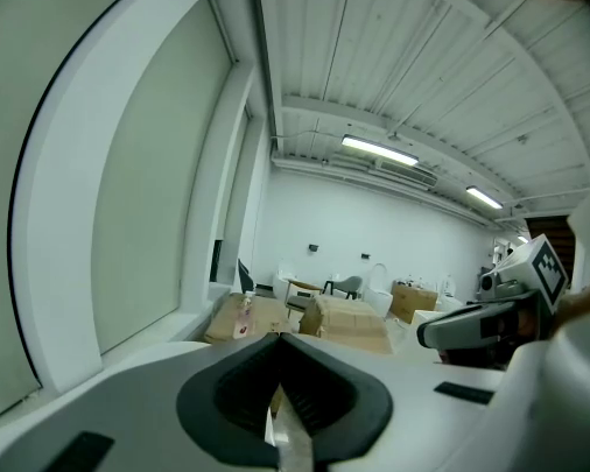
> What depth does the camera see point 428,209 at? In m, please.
roughly 3.775 m
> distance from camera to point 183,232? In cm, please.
roughly 111.7 cm
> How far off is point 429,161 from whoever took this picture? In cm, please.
roughly 265.8 cm
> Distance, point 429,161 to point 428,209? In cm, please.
roughly 153.7 cm
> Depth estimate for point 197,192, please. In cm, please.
roughly 114.9 cm
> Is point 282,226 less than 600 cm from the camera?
yes
